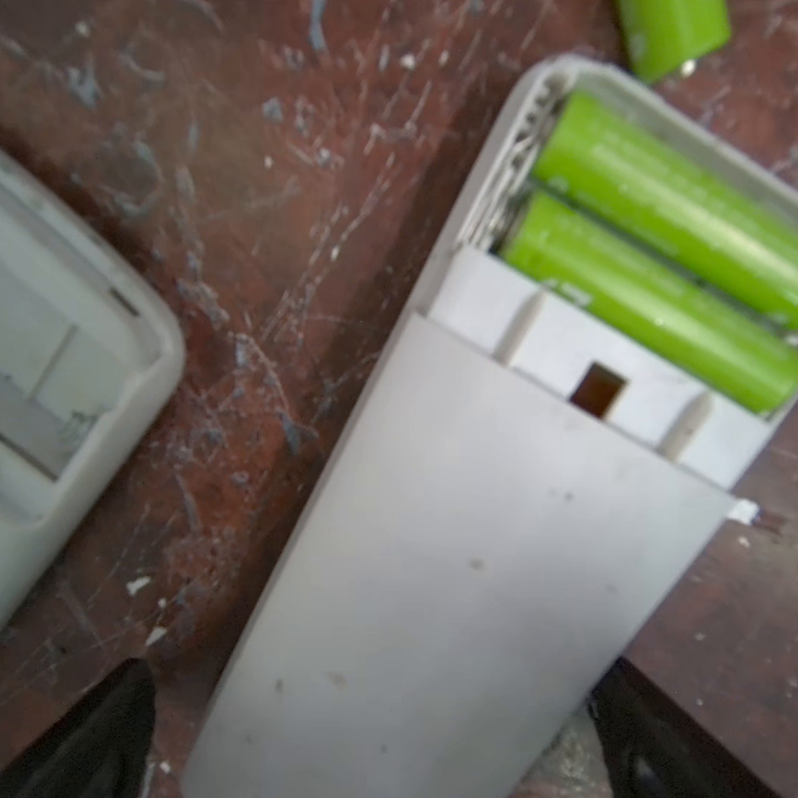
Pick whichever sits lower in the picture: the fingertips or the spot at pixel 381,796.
The spot at pixel 381,796.

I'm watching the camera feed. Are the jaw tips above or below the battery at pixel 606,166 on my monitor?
Below.

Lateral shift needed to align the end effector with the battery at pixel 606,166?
Right by 0.029 m.

